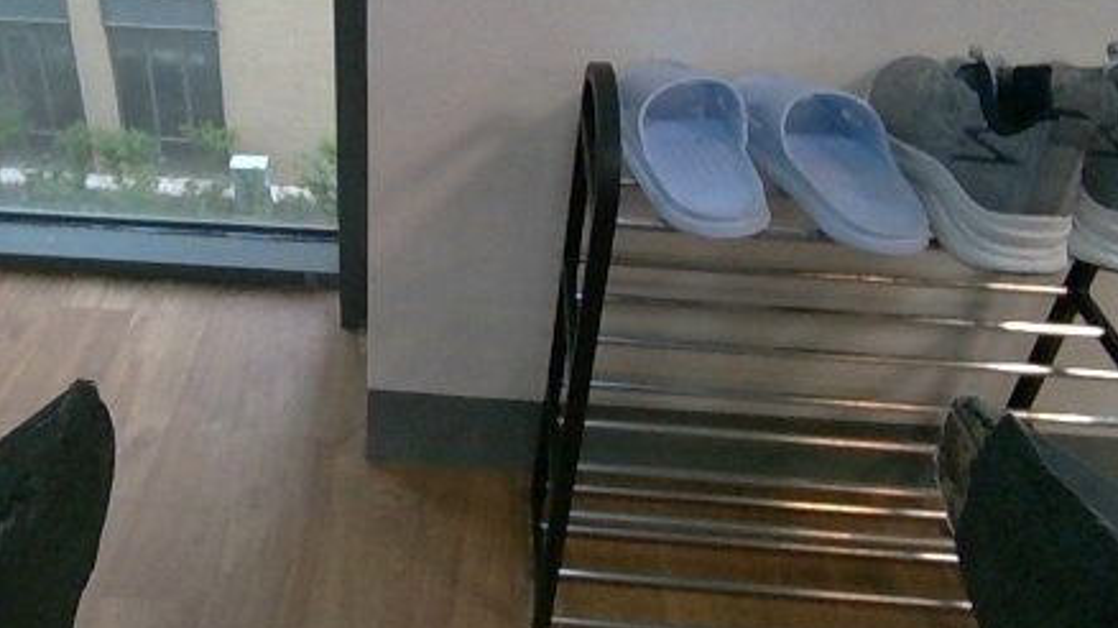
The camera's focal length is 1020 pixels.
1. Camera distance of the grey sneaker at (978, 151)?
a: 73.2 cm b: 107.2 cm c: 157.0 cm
a
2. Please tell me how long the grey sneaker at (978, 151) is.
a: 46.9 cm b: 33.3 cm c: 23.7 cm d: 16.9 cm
d
